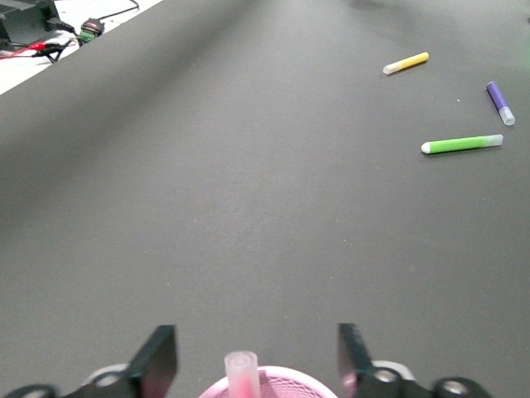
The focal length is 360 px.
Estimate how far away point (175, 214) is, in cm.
38.3
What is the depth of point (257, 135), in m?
0.50
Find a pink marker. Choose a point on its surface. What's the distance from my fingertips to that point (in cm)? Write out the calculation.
Where the fingertips would meet: pixel (258, 354), depth ≈ 16.4 cm
Pink marker: pixel (243, 392), depth ≈ 17.6 cm
Forward = object depth - fingertip depth = 17.6 - 16.4 = 1.2 cm
Right of the fingertips ≈ -0.8 cm
Down from the fingertips ≈ 2.3 cm
Total distance = √(forward² + right² + down²) = √(1.2² + (-0.8)² + 2.3²) = 2.7 cm
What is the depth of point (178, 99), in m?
0.55
